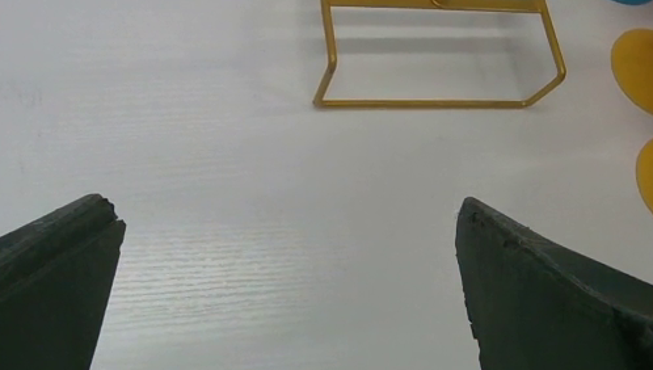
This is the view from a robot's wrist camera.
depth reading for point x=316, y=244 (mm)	337
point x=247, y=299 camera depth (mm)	321
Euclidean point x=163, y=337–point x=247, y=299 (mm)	49
